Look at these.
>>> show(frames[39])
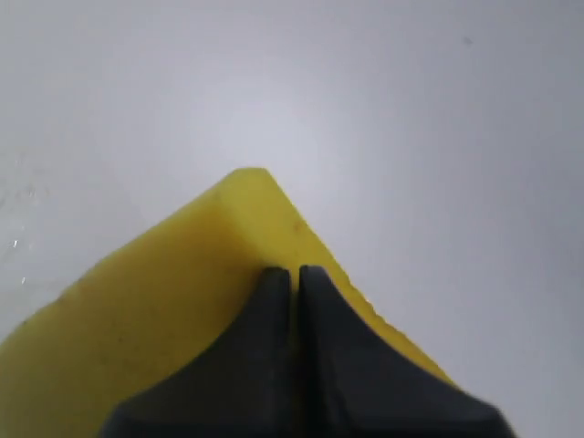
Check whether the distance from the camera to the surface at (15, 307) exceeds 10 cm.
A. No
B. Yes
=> B.
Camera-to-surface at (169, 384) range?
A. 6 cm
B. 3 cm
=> A.
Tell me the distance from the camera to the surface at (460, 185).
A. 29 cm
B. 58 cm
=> A.
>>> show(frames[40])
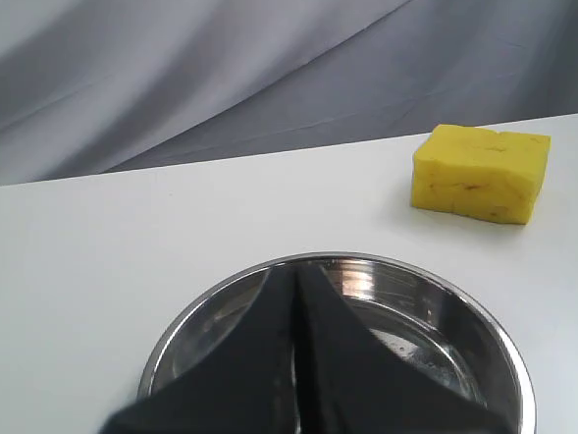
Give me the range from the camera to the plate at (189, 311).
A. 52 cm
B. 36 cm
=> B.
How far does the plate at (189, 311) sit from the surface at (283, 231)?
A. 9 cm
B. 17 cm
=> B.
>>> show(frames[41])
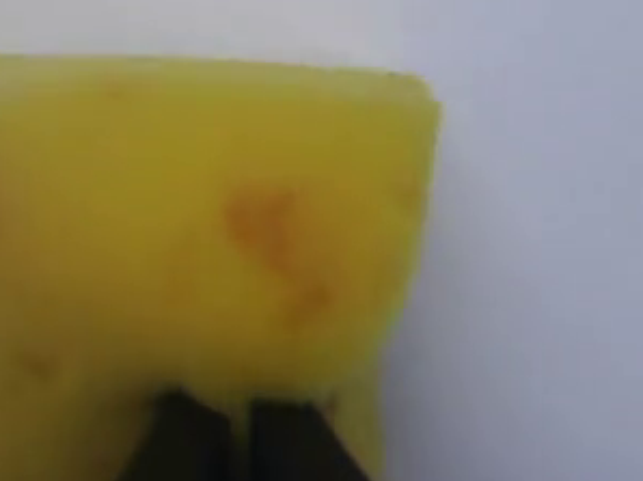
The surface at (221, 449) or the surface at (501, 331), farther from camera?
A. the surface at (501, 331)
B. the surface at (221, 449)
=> A.
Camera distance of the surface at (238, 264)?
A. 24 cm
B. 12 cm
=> B.
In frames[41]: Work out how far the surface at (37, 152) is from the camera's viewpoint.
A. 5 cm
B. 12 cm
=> B.
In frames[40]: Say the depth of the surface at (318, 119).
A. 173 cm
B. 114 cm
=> B.
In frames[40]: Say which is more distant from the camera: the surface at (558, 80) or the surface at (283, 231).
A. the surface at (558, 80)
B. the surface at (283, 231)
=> A.
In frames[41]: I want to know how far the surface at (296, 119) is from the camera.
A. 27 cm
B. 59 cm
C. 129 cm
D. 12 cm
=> D.
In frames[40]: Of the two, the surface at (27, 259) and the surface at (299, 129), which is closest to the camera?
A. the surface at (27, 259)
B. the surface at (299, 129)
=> A.
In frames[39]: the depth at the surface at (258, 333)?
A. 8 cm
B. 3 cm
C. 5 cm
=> A.
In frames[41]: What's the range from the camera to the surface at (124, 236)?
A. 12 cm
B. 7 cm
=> A.
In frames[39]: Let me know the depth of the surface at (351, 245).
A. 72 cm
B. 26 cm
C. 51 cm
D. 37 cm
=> B.
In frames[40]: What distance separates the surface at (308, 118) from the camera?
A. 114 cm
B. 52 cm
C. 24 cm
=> A.
